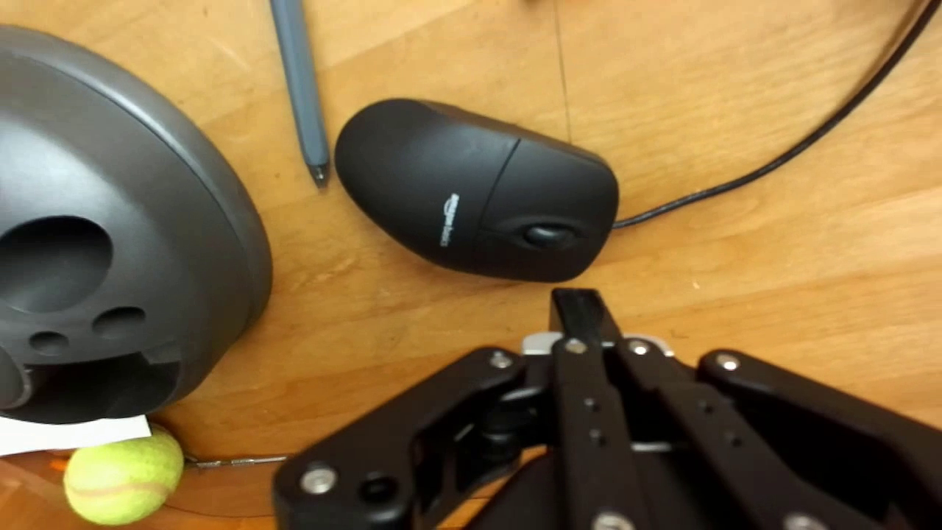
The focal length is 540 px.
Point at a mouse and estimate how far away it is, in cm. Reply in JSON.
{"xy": [472, 194], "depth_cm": 18.2}
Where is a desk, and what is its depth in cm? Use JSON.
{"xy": [773, 308], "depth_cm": 22.5}
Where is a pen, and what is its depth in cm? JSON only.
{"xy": [299, 96], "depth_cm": 19.3}
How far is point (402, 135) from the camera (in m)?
0.183
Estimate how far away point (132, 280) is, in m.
0.189
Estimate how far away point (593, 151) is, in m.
0.196
